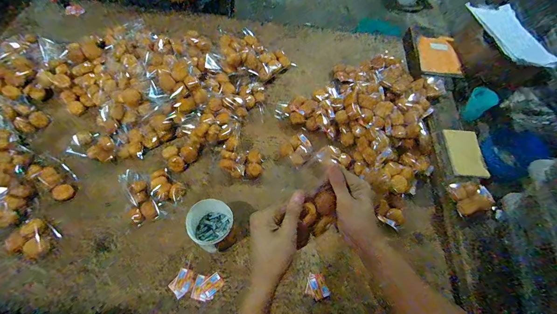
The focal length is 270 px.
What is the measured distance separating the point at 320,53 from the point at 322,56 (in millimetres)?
20

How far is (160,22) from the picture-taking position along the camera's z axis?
1.244 meters

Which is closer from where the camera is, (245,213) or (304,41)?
(245,213)

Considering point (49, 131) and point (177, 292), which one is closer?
point (177, 292)

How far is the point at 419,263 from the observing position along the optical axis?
2.512 ft

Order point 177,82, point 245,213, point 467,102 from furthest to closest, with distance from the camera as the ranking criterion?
1. point 467,102
2. point 177,82
3. point 245,213

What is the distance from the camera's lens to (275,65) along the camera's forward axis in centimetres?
106.8

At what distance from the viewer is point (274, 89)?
1061 mm

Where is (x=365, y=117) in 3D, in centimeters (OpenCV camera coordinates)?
(28.7, -13.2, 90.6)

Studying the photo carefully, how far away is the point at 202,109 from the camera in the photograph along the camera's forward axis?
92.8 centimetres

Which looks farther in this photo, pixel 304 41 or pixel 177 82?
pixel 304 41

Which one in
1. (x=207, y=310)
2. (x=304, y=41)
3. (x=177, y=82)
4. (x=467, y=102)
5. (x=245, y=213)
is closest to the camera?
(x=207, y=310)

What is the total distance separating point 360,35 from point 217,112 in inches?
32.20

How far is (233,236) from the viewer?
781mm

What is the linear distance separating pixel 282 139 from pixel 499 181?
67.9 centimetres

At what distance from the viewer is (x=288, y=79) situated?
43.31 inches

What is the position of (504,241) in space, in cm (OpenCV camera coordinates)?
(58.6, 21.9, 71.2)

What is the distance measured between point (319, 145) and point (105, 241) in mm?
696

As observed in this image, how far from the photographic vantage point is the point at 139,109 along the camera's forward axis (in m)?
0.884

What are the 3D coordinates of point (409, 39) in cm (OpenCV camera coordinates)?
(56.1, -50.1, 117.2)

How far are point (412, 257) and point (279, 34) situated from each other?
106.0cm

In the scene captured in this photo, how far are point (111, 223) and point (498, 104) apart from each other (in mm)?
1326

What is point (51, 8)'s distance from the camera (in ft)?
4.236
